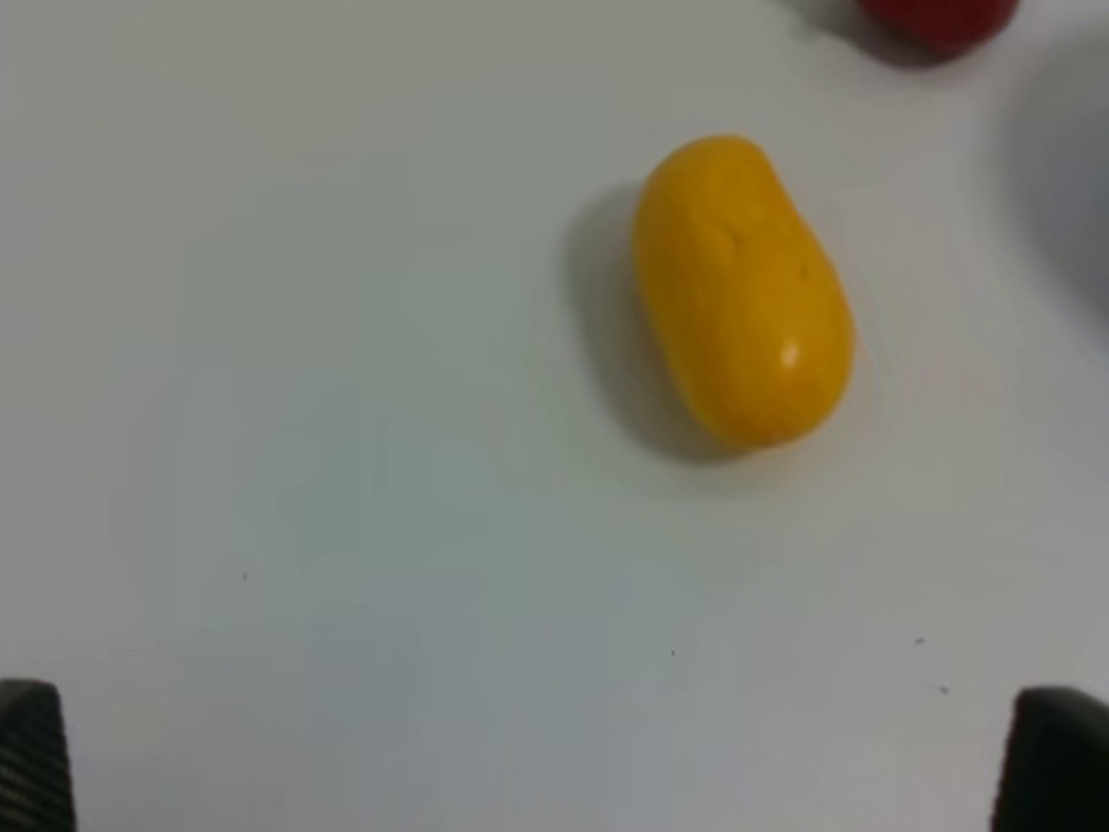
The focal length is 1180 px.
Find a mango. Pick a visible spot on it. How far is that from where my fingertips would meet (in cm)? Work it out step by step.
Where the fingertips would meet: at (527, 756), depth ~ 12.4 cm
Mango: at (742, 293), depth ~ 35.9 cm
Ahead = object depth - fingertip depth = 35.9 - 12.4 = 23.5 cm
Right of the fingertips ~ 7.2 cm
Down from the fingertips ~ -8.3 cm
Total distance = sqrt(ahead**2 + right**2 + down**2) = sqrt(23.5**2 + 7.2**2 + (-8.3)**2) = 25.9 cm
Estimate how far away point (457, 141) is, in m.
0.459
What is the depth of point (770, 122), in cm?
47.1
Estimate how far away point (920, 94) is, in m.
0.481
